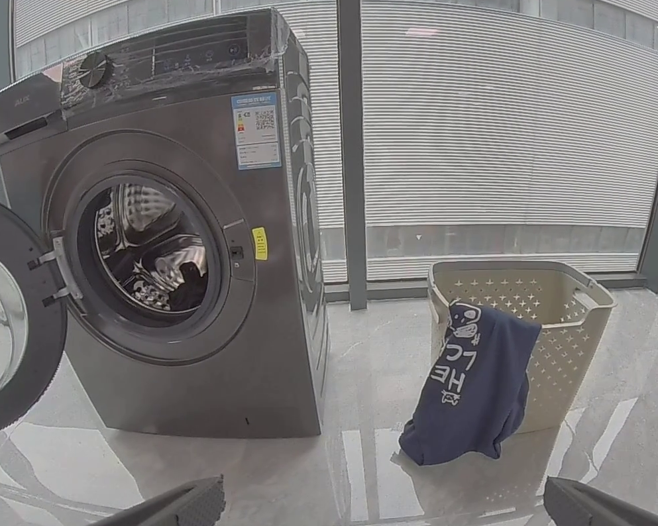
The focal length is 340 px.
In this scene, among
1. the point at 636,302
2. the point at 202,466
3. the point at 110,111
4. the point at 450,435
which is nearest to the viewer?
the point at 110,111

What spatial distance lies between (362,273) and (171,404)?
0.799m

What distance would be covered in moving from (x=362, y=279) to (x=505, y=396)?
31.34 inches

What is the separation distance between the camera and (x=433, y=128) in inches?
47.87

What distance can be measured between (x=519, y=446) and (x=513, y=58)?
1308 millimetres

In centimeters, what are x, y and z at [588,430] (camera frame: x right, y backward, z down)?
(63.4, -63.8, 40.4)

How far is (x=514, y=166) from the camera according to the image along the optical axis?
1251 millimetres

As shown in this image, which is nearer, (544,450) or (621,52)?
(544,450)

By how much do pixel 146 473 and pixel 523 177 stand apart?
1596 mm

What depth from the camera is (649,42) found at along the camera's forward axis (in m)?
0.982

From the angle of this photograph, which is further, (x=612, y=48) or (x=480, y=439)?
(x=612, y=48)

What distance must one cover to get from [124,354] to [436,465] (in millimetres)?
719

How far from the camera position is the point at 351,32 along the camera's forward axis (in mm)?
1008

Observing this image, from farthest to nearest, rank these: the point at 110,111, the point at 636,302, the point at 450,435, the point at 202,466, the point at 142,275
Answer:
the point at 636,302, the point at 142,275, the point at 202,466, the point at 450,435, the point at 110,111

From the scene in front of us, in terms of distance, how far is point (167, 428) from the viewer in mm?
766

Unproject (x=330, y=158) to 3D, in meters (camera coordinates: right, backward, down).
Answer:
(0.000, -1.240, -0.378)

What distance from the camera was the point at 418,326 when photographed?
1.182m

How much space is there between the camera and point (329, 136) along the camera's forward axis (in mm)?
1212

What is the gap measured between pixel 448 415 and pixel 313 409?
29.0 cm

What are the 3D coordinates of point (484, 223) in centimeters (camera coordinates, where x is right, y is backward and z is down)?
(64.2, -135.1, -17.7)

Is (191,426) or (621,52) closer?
(191,426)

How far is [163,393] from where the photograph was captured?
2.351 ft

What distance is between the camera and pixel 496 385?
0.554 m
